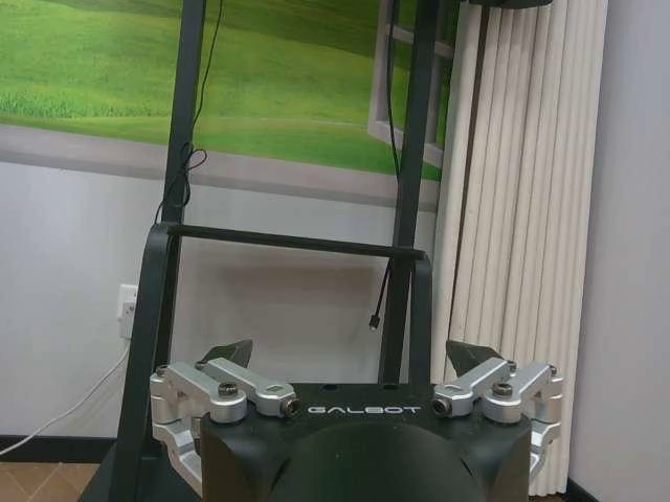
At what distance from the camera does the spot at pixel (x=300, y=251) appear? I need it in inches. Around 40.8 inches.
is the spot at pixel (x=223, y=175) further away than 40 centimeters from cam yes
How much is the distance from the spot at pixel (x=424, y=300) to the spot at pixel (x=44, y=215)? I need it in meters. Just about 0.884 meters.
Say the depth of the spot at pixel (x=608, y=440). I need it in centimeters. Its depth is about 93.8 centimeters.
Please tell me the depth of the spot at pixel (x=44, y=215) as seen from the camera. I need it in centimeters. 94.3 centimeters or so.
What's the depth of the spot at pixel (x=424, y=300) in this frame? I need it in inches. Looks like 32.9 inches.
